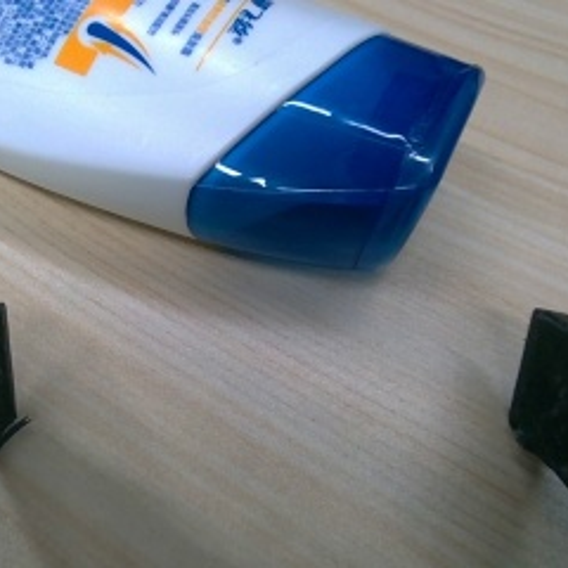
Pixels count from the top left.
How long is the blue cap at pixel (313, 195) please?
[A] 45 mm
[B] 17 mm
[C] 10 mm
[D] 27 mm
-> [A]
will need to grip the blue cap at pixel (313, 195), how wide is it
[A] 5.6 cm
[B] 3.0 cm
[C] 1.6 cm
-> [B]
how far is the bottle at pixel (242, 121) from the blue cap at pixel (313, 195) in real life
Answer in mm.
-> 18 mm
